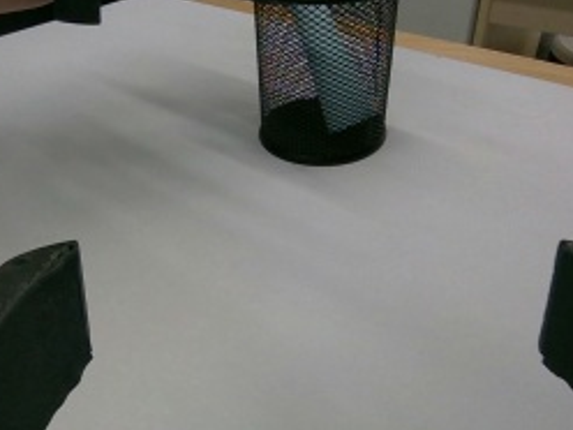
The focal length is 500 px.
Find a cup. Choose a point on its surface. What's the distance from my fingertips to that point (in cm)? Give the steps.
Where the fingertips would meet: pixel (309, 257), depth ≈ 11.2 cm
Cup: pixel (326, 61), depth ≈ 26.7 cm
Forward = object depth − fingertip depth = 26.7 − 11.2 = 15.5 cm
Right of the fingertips ≈ 2.2 cm
Down from the fingertips ≈ -9.5 cm
Total distance = √(forward² + right² + down²) = √(15.5² + 2.2² + (-9.5)²) = 18.3 cm
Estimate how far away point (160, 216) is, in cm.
27.3
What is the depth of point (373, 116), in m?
0.300
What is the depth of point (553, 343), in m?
0.087
